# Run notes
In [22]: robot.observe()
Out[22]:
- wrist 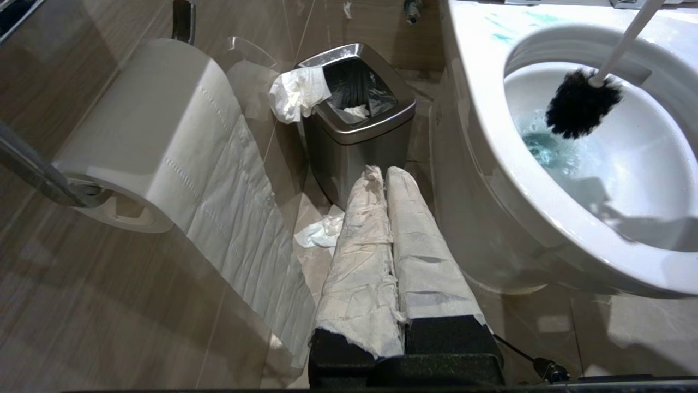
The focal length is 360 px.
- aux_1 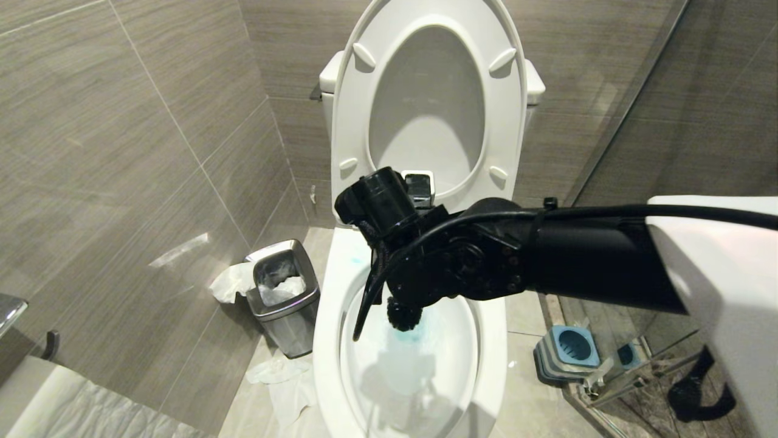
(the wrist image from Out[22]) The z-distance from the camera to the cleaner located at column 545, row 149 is 67.9 centimetres.
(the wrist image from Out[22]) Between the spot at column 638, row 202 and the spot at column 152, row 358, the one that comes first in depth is the spot at column 152, row 358.
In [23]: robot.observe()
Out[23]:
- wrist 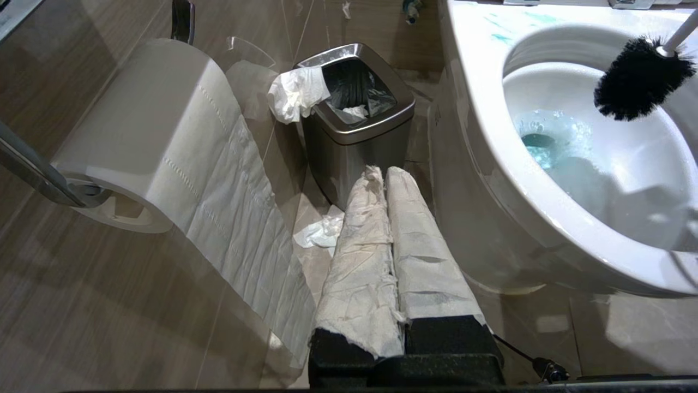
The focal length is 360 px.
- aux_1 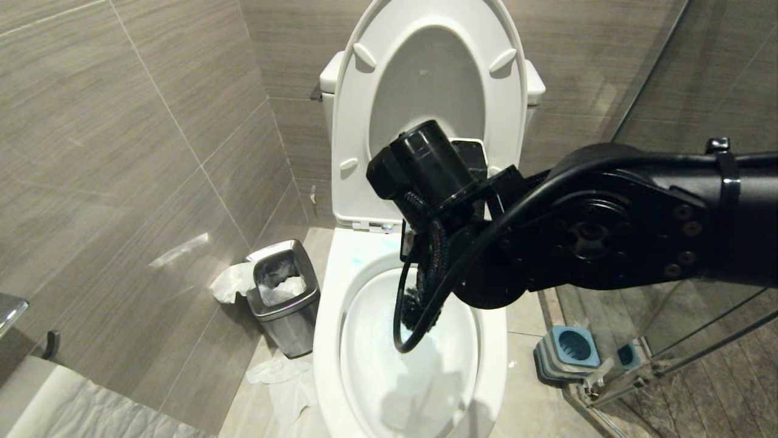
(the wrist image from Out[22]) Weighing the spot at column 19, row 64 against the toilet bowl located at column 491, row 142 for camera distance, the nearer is the spot at column 19, row 64.
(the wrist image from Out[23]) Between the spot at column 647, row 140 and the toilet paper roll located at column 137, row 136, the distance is 69.2 centimetres.
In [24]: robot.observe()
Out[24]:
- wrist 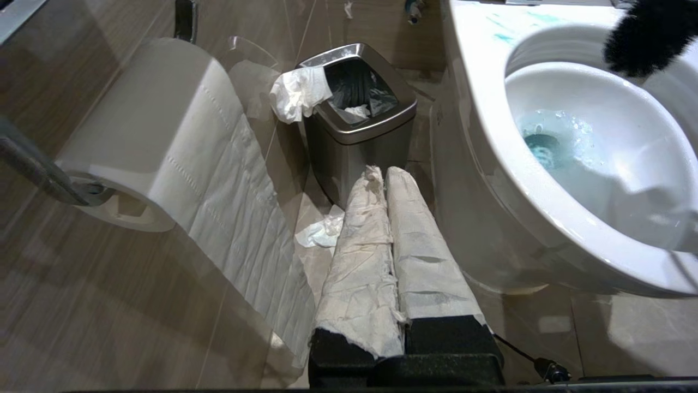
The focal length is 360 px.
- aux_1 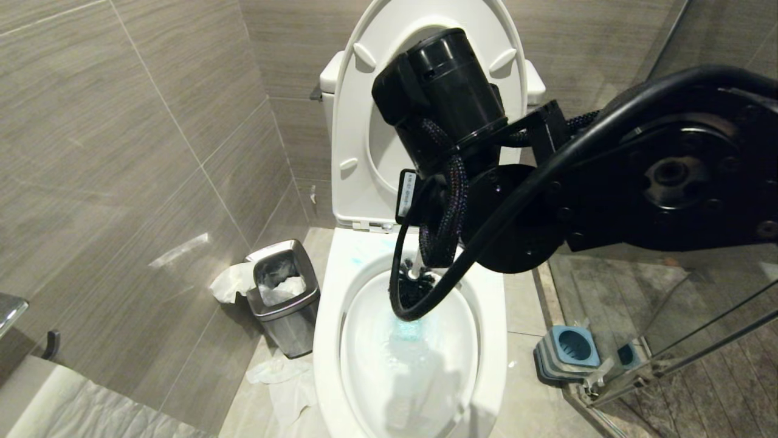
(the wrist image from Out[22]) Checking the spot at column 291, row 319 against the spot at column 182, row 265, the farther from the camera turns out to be the spot at column 291, row 319.
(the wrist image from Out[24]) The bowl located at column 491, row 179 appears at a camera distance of 44.2 centimetres.
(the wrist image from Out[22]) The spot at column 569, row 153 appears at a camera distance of 64.0 centimetres.
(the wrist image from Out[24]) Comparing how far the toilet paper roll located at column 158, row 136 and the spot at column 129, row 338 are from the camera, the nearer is the toilet paper roll located at column 158, row 136.
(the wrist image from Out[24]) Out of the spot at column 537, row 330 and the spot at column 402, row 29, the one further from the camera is the spot at column 402, row 29.
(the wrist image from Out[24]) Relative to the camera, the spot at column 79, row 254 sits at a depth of 24.0 centimetres.
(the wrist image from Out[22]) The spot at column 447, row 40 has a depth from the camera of 58.0 centimetres.
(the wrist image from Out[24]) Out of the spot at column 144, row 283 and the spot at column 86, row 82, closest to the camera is the spot at column 86, row 82.
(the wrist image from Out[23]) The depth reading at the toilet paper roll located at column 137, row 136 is 17.8 centimetres.
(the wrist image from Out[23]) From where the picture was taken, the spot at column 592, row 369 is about 69.6 centimetres away.
